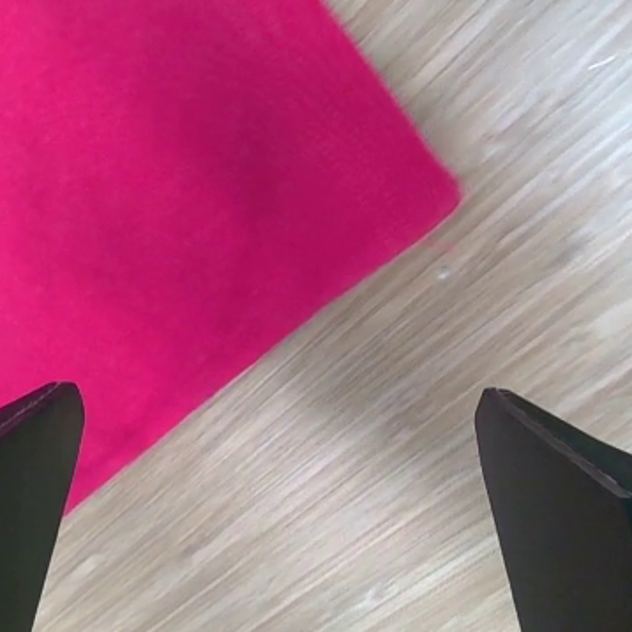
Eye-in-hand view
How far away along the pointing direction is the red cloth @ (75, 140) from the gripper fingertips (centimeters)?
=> 8.8 centimeters
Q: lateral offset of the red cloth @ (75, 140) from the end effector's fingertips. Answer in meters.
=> Left 0.060 meters
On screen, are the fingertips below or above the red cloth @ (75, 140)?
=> Below
